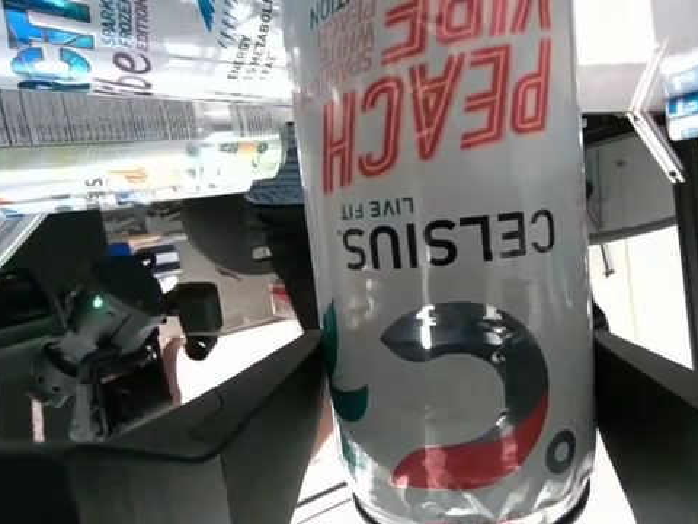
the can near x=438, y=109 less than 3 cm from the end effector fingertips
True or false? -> False.
